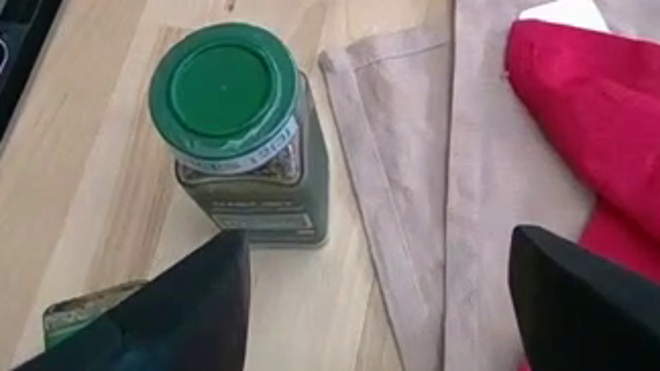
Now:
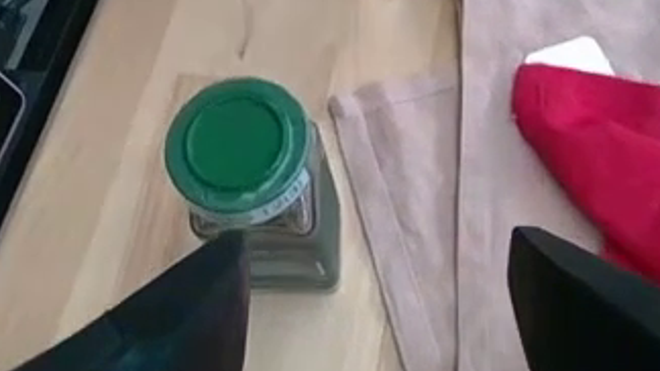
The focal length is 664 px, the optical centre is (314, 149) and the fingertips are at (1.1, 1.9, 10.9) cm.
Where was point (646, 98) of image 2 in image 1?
[642, 57]
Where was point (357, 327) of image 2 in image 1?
[344, 281]
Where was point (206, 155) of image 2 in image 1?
[191, 101]
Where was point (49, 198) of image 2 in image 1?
[32, 156]
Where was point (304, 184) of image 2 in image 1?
[292, 133]
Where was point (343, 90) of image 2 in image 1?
[333, 45]
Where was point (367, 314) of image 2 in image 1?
[355, 269]
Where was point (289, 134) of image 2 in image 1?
[277, 81]
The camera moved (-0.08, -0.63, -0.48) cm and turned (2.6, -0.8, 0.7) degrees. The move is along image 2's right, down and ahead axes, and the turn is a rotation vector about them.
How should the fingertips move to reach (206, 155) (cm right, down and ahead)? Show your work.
In image 1: (191, 101)
Lens distortion: small
Without the rotation = (191, 101) rotated by (-2.6, 0.8, -0.7) degrees = (200, 133)
Disparity in y = 133 - 155 = -22 px
Pixels from centre = 133 - 149 = -16 px
Depth = (focal length * move down - pixels from centre * move ahead) / disparity = (664 * (-0.63) - (-16) * (-0.48)) / (-22) = (-418.32 - 7.68) / (-22) = -426 / (-22) = 19.4 cm
Right of the camera = (x - centre x) * depth / focal length = (206 - 314) * 19.4 / 664 = -3.2 cm
Down from the camera = (y - centre y) * depth / focal length = (155 - 149) * 19.4 / 664 = 0.2 cm
Offset = (right, down, depth) - fingertips = (-3.2, 0.2, 19.4) - (1.1, 1.9, 10.9) = (-4.3, -1.7, 8.5) cm
Between the fingers? no
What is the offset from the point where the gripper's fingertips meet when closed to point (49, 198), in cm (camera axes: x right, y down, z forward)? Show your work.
In image 1: (32, 156)
Lens distortion: small
Without the rotation = (32, 156) rotated by (-2.6, 0.8, -0.7) degrees = (43, 189)
Disparity in y = 189 - 198 = -9 px, too small to triangulate
Estimated depth: about 32.4 cm
Right of the camera = (x - centre x) * depth / focal length = (49 - 314) * 32.4 / 664 = -12.9 cm
Down from the camera = (y - centre y) * depth / focal length = (198 - 149) * 32.4 / 664 = 2.4 cm
Offset = (right, down, depth) - fingertips = (-12.9, 2.4, 32.4) - (1.1, 1.9, 10.9) = (-14.0, 0.5, 21.5) cm
Between the fingers? no
